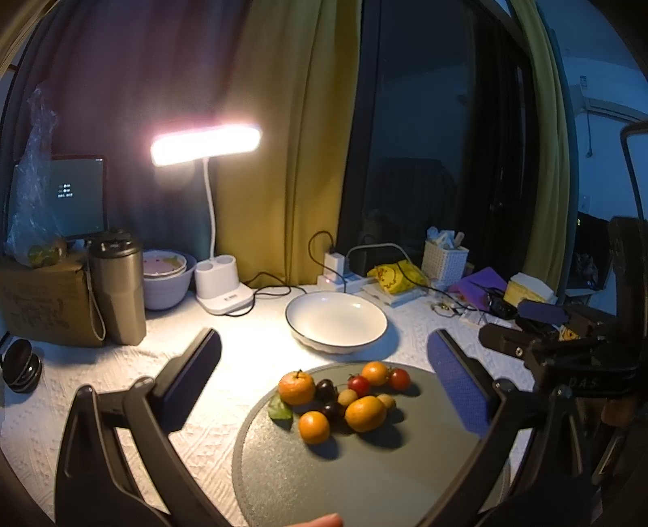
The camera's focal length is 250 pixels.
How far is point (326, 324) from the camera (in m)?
0.43
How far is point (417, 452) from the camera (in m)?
0.20
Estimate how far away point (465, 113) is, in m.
0.76
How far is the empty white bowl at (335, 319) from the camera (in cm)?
42.9
